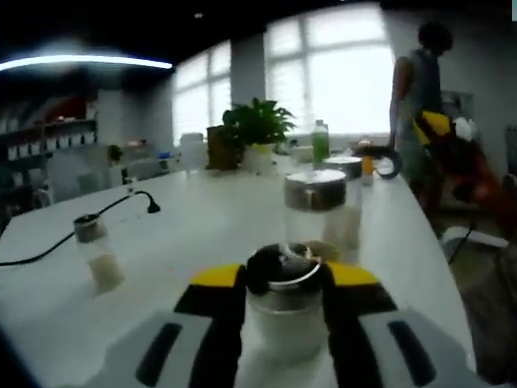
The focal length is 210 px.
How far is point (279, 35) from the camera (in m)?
2.543
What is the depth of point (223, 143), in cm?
107.7
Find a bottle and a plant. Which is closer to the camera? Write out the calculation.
Bottle: at (321, 131), depth ≈ 71.7 cm
Plant: at (261, 123), depth ≈ 97.8 cm
Depths: 71.7 < 97.8
Closer to the camera: bottle
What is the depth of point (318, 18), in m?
2.240
